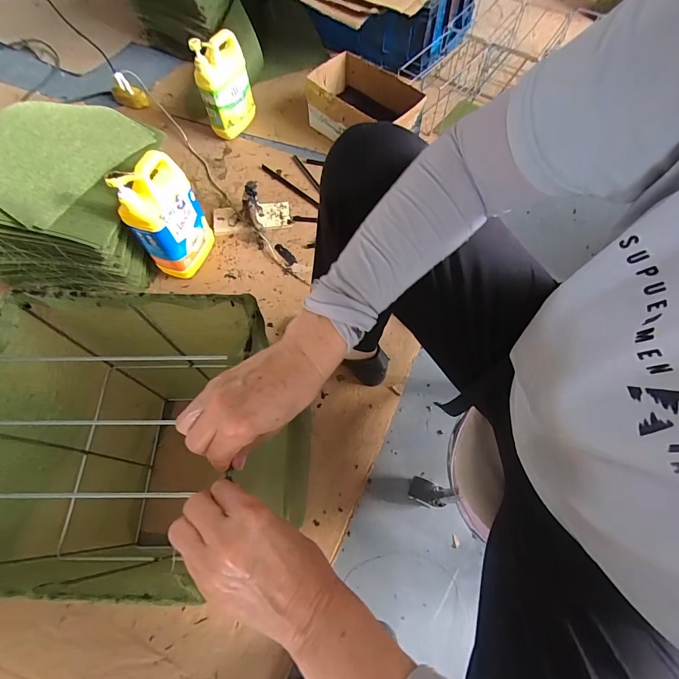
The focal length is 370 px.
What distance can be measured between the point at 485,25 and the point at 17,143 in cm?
140.6

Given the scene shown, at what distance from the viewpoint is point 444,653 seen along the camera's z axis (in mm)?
579

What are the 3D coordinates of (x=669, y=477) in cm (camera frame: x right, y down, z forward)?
(17.7, 7.4, 19.6)

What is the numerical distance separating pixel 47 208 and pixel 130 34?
95.7cm

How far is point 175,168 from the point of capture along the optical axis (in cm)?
73.0

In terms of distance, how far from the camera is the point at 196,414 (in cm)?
29.1

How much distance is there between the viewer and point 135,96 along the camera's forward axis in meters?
1.093

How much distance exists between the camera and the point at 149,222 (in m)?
0.704

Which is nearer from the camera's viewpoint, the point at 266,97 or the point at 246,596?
the point at 246,596

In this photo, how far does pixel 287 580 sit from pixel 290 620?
2.4cm

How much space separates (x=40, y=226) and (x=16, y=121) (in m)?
0.285

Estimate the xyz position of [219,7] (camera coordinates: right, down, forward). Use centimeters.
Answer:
(-34.8, -96.3, 106.5)

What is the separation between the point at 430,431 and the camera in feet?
2.402

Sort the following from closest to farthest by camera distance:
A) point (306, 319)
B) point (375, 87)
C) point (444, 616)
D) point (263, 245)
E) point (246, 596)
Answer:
point (246, 596), point (306, 319), point (444, 616), point (263, 245), point (375, 87)

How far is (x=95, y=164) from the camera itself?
733mm

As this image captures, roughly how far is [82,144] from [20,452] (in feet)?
2.109

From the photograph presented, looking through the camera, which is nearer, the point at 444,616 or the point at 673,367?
the point at 673,367

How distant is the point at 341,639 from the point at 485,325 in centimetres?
32.5

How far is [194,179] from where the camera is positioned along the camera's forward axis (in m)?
0.991

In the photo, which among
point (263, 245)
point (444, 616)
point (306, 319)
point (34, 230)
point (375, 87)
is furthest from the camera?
point (375, 87)

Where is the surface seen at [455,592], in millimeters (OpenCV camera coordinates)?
(195, 427, 618)

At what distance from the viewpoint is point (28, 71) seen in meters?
1.226

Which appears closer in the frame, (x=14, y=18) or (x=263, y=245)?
(x=263, y=245)
